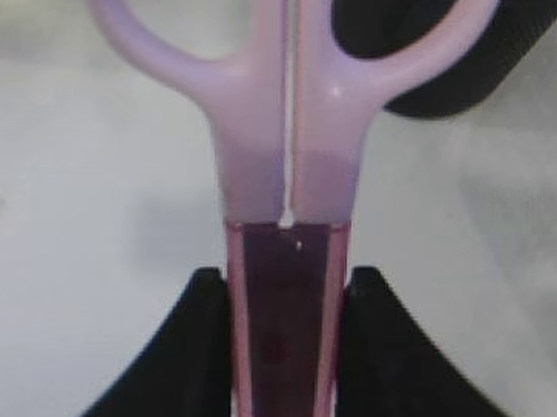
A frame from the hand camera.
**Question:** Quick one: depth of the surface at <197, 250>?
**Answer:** 28.9 centimetres.

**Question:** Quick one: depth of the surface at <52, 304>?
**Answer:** 28.2 centimetres.

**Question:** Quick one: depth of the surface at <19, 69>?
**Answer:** 30.2 centimetres.

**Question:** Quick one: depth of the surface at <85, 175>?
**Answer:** 29.3 centimetres.

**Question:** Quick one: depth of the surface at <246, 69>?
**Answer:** 9.8 centimetres.

